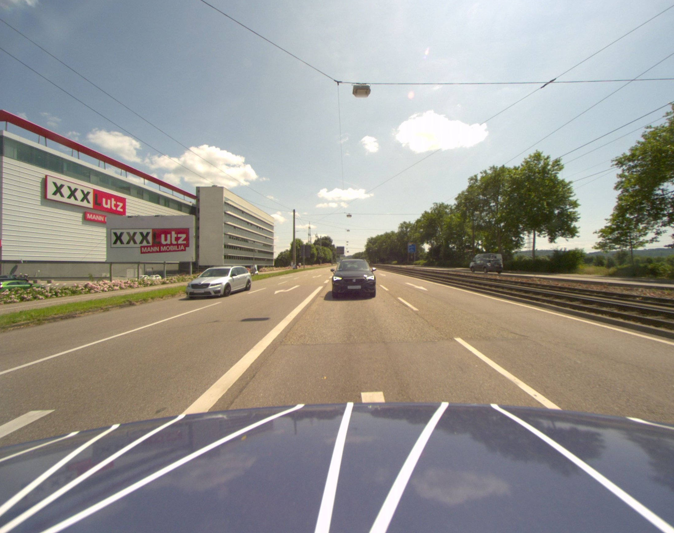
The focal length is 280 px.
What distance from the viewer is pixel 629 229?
2505cm

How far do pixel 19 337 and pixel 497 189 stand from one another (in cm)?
5370

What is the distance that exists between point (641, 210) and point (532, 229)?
17770 millimetres

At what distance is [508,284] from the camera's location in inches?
686

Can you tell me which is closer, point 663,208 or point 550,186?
point 663,208

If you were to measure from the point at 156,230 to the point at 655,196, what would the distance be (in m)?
41.9

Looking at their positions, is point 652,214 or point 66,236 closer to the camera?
point 652,214

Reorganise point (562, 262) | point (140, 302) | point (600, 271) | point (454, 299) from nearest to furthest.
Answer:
point (454, 299), point (140, 302), point (600, 271), point (562, 262)

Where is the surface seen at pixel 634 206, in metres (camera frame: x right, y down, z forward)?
(24.86, -5.00, 22.02)

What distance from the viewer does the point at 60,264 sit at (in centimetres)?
5786

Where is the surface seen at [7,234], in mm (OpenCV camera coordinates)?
(-54230, -5348, 49254)

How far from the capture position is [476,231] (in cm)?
4880

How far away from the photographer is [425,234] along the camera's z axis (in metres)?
70.0

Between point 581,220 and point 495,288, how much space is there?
2938 cm

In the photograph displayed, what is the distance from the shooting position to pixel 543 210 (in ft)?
111

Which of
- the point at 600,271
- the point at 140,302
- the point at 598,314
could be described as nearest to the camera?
the point at 598,314

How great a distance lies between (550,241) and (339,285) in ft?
143

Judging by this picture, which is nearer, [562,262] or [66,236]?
[562,262]

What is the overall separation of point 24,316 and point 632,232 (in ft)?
138

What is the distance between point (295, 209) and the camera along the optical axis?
179 ft

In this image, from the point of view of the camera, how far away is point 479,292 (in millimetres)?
14512

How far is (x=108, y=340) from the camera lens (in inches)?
267

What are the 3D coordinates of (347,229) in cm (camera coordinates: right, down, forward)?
(262, -808, 6133)
